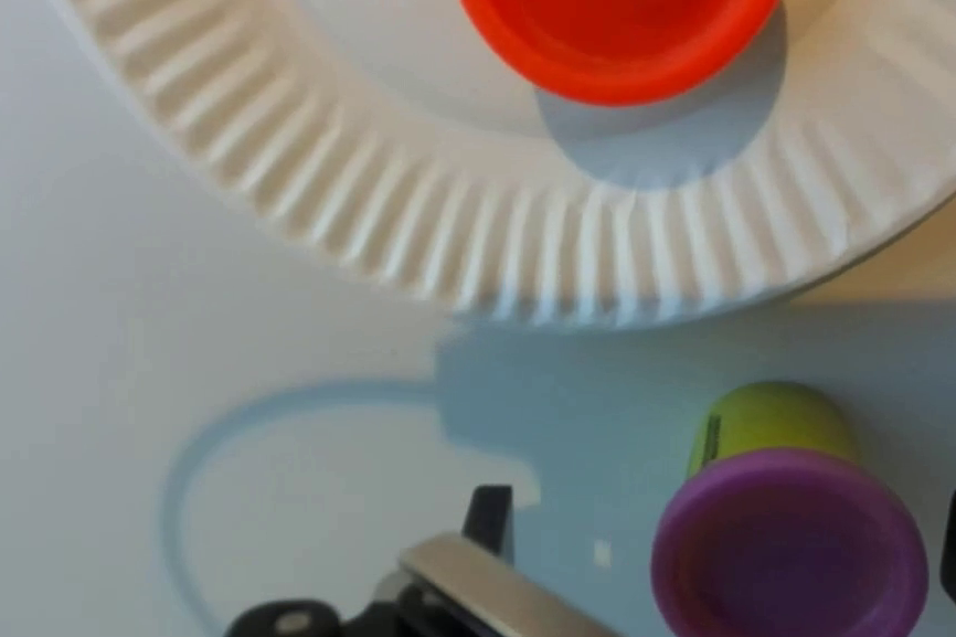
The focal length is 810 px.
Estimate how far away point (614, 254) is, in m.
0.175
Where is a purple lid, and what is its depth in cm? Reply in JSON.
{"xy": [788, 568], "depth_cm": 15.7}
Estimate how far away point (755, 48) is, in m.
0.162
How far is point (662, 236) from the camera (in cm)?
17.2
